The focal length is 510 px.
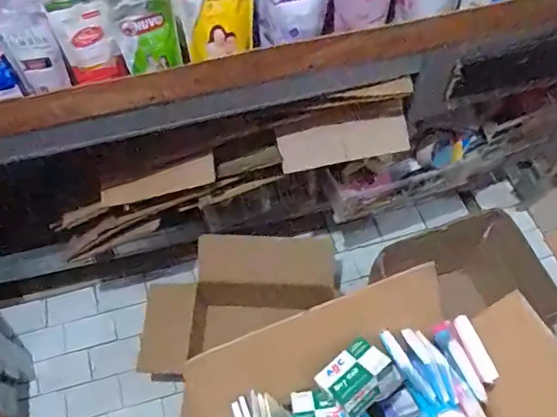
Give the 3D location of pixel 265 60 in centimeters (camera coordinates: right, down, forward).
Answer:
(-2.3, -24.8, 88.5)

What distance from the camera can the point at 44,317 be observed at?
1.480 m

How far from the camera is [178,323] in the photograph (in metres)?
1.429

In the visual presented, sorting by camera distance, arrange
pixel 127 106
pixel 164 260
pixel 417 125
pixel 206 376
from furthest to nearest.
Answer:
pixel 164 260 → pixel 206 376 → pixel 417 125 → pixel 127 106

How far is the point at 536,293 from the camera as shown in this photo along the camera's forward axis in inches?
50.80

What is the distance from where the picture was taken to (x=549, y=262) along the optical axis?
1.519m

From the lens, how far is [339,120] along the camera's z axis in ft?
3.482

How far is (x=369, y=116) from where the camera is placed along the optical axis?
1.055 m

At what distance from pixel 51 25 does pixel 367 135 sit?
61.0cm

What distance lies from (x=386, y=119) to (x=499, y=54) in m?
0.242

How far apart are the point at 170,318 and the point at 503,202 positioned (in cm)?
108.9

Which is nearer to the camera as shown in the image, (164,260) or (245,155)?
(245,155)

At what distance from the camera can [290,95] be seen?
0.949 meters

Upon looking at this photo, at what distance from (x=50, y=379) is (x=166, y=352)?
1.076 feet

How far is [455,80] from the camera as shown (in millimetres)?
1045

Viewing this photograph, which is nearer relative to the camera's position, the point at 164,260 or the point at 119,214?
the point at 119,214

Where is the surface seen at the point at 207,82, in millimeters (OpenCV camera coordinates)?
(-120, -211, 884)

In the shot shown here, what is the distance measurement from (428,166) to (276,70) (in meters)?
0.555

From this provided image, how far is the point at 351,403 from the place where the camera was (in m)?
0.653

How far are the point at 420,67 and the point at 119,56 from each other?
0.546m

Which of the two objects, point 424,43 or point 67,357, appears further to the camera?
point 67,357

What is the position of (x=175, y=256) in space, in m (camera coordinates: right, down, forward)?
(-0.310, 0.146, 1.533)

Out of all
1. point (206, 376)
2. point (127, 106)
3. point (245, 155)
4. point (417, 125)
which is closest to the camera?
point (127, 106)
